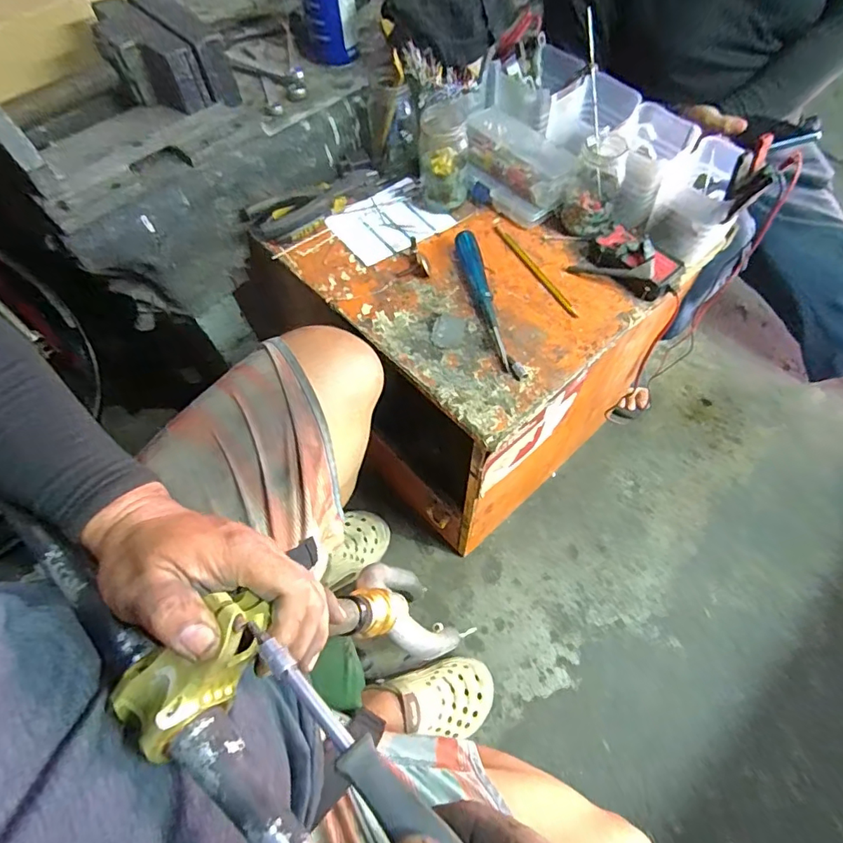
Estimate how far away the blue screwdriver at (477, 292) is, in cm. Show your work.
Edge pixels: (467, 230), (505, 371)
True span parallel to the image plane ~ 17.2 cm
Span in pixels = sqrt((505 - 467)**2 + (371 - 230)**2) = 146 px
Focal length ~ 500 px
Depth = focal length * true span / span in pixels = 500 * 17.2 / 146 = 58.9 cm
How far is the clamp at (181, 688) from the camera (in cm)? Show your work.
Edge pixels: (133, 727), (266, 602)
True span parallel to the image plane ~ 9.9 cm
Span in pixels = sqrt((266 - 133)**2 + (727 - 602)**2) = 183 px
Depth = focal length * true span / span in pixels = 500 * 9.9 / 183 = 27.0 cm
